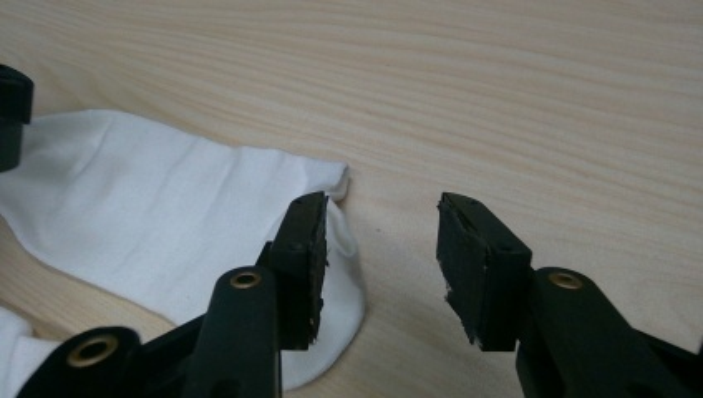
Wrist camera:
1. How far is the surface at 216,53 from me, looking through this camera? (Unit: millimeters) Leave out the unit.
220
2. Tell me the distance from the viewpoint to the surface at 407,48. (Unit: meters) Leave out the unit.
0.201
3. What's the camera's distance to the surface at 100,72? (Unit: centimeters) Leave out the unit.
22.5
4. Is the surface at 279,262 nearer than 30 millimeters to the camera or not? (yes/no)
no
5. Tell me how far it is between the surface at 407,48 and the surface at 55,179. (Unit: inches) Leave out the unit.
7.8
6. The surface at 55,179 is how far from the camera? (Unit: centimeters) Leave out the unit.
18.2
